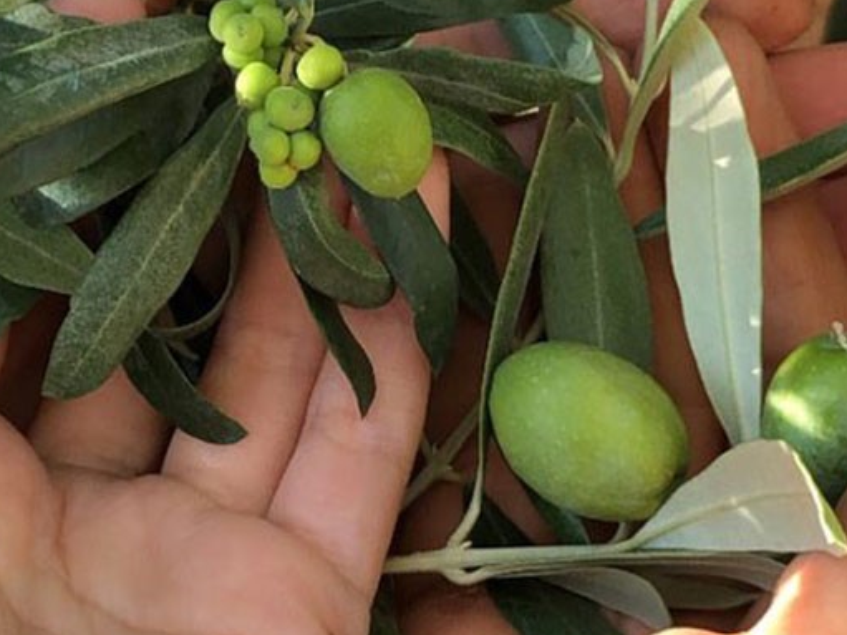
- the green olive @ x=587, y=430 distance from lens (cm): 32
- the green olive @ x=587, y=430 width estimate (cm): 2
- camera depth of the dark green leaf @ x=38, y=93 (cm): 30
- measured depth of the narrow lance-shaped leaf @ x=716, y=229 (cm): 33
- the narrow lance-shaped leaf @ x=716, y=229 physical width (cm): 1
